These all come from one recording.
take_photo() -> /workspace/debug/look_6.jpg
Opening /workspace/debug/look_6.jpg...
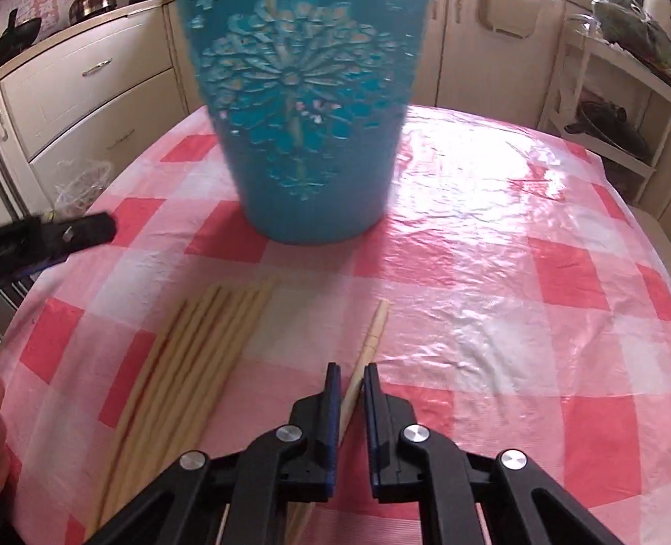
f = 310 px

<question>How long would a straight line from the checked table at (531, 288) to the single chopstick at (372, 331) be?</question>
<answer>Estimated: 0.097 m.</answer>
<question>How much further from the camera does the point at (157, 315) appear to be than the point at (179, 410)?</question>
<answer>About 0.037 m further away.</answer>
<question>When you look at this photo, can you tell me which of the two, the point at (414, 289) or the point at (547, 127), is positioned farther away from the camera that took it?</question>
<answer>The point at (547, 127), I'd say.</answer>
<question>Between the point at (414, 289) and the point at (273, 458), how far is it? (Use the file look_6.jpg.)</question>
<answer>Just about 0.113 m.</answer>
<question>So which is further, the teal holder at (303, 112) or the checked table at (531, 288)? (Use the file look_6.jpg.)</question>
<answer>That's the checked table.</answer>
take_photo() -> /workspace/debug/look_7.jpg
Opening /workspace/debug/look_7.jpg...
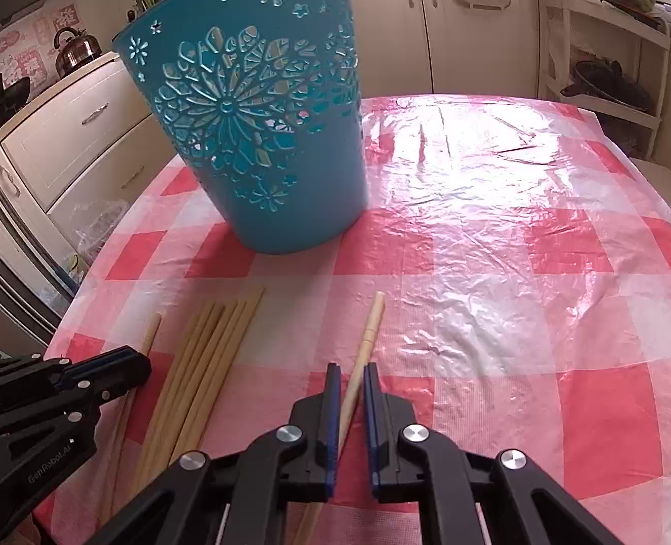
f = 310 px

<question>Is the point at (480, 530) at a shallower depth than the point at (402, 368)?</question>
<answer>yep</answer>
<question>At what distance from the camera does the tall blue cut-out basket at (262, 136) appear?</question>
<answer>I'd estimate 0.128 m.</answer>
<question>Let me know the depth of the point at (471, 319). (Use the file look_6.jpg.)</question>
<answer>Its depth is about 0.143 m.</answer>
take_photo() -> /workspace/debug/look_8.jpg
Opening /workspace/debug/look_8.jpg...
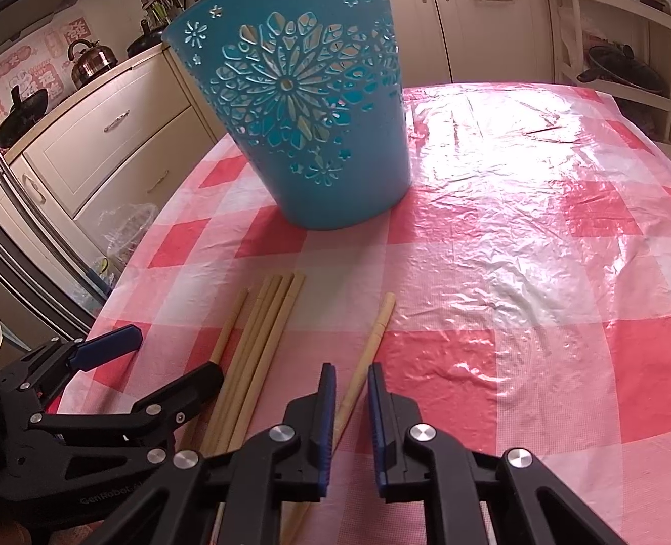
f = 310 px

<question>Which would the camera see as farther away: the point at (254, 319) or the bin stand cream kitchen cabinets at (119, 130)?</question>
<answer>It's the bin stand cream kitchen cabinets at (119, 130).</answer>
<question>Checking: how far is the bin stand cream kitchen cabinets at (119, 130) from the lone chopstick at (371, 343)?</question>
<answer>About 1.306 m, straight-line.</answer>
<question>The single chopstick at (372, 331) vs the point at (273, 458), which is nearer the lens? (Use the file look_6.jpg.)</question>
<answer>The point at (273, 458) is nearer.</answer>
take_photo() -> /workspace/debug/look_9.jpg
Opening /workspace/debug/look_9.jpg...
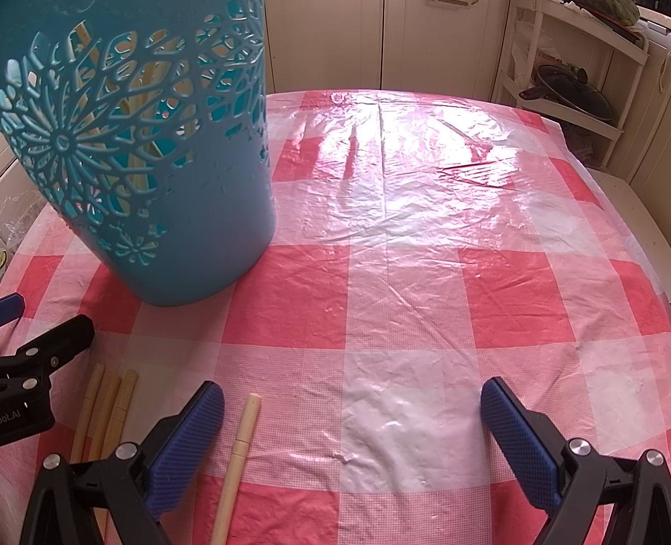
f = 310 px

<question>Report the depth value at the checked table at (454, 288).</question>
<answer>The camera is 0.136 m from the checked table at (454, 288).</answer>
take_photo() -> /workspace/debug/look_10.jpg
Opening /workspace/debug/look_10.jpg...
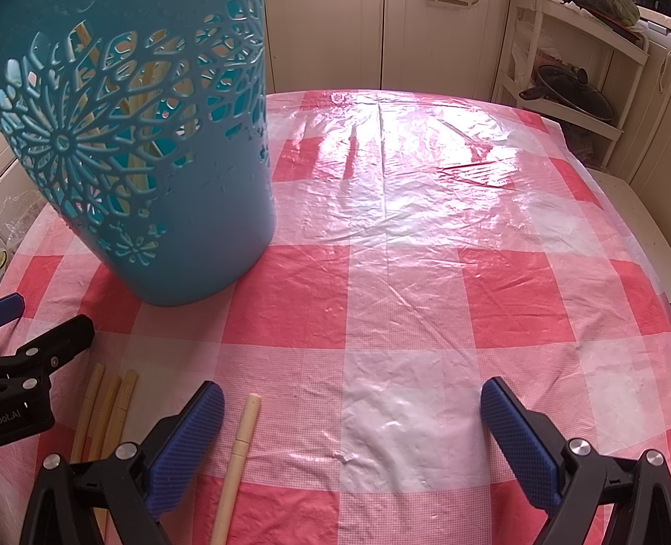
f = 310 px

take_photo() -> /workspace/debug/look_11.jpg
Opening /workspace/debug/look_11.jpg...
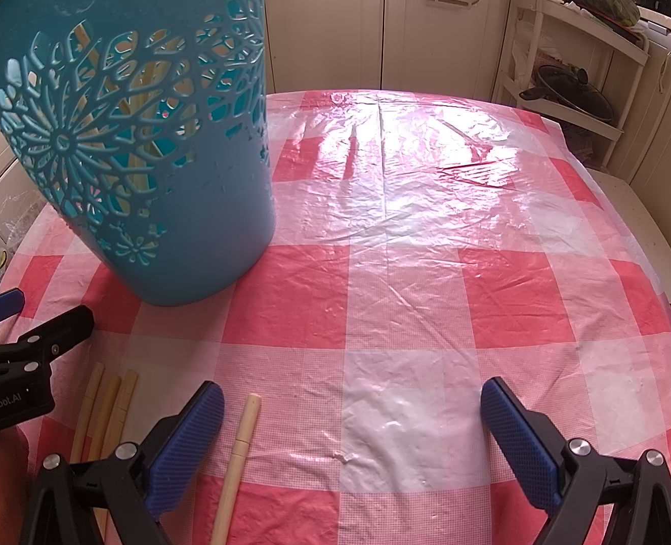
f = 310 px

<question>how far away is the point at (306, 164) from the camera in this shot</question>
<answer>0.204 m from the camera.</answer>
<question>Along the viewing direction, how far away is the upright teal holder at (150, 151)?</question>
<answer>About 0.078 m.</answer>
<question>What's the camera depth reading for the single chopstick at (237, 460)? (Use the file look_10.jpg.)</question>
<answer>Maybe 0.095 m.</answer>
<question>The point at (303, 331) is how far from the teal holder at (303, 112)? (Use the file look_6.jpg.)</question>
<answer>My estimate is 0.098 m.</answer>
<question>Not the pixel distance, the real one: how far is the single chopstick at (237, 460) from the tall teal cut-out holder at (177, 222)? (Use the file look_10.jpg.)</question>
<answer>Approximately 0.090 m.</answer>
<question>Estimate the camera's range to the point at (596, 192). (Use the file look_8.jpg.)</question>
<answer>Approximately 0.148 m.</answer>
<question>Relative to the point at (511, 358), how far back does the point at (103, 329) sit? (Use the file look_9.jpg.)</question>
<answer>About 0.021 m further away.</answer>
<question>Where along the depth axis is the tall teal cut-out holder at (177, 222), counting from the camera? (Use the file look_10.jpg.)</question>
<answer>I'd say 0.104 m.</answer>
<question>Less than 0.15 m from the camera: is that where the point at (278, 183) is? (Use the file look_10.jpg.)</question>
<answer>nope</answer>
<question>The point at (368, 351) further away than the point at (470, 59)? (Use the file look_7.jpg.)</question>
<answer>nope</answer>
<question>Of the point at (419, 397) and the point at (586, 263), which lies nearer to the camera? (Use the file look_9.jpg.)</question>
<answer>The point at (419, 397) is nearer.</answer>
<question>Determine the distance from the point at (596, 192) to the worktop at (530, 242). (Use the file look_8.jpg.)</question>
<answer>Best guess: 0.079 m.</answer>
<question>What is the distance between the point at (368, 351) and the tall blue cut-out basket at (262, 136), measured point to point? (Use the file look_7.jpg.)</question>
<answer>It comes to 0.108 m.</answer>
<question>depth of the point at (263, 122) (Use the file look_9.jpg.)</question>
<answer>Close to 0.122 m.</answer>
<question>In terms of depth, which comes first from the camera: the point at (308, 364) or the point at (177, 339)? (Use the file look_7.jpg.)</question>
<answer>the point at (308, 364)</answer>
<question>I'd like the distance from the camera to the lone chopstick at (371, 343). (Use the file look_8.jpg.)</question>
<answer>The depth is 0.136 m.</answer>
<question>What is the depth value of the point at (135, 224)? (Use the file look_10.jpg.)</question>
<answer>0.095 m, roughly.</answer>
